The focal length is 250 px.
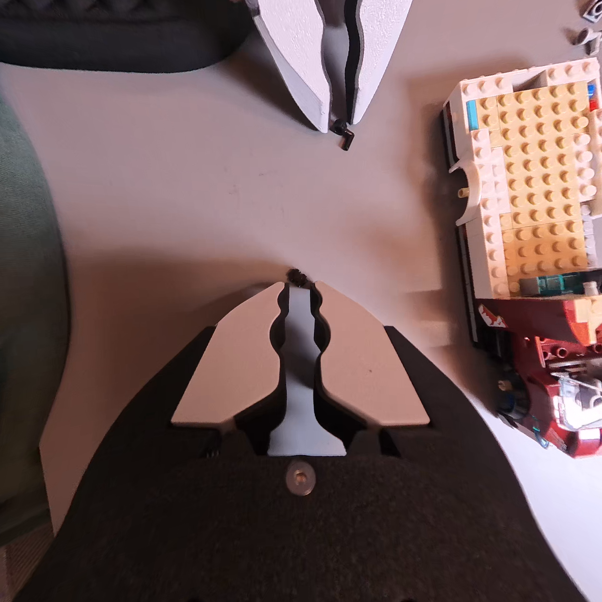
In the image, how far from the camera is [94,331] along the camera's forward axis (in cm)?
15.3

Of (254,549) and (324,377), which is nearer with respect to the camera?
(254,549)

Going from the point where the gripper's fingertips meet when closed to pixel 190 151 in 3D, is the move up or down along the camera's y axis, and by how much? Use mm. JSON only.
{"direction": "up", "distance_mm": 79}

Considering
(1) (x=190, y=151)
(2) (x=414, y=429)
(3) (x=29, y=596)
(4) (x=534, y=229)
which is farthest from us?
(1) (x=190, y=151)

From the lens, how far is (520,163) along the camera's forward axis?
0.401ft

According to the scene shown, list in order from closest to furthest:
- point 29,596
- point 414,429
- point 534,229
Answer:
point 29,596 → point 414,429 → point 534,229

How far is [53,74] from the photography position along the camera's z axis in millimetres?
149

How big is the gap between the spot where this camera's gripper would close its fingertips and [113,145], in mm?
139

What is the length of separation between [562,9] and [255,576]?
26.8 centimetres

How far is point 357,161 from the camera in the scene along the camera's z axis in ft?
0.473

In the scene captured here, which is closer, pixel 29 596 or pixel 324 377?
pixel 29 596

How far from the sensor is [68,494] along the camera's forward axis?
0.510ft

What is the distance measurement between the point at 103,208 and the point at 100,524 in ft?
0.536

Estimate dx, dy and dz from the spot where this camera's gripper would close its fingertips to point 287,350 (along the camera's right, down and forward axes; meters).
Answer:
(-0.008, 0.037, 0.004)

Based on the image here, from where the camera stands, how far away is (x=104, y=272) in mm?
152

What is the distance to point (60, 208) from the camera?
0.497 feet

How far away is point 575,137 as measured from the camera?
12.1 cm

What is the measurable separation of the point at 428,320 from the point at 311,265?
7.5cm

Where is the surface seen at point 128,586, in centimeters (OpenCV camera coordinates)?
(-2.6, 4.2, 3.8)

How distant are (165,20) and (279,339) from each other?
0.170m

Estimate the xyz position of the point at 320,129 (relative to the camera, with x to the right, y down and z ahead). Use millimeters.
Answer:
(11, -94, 138)

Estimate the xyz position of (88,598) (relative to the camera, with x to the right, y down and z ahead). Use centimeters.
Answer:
(-3.1, 4.3, 3.7)

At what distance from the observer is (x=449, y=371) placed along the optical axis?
0.145 m

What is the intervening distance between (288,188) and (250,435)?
128mm

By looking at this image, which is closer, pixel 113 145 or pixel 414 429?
pixel 414 429

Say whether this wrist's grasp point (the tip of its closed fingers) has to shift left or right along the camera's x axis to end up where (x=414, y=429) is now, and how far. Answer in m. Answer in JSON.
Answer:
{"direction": "right", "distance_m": 0.028}

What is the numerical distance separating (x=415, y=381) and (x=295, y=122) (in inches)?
5.87
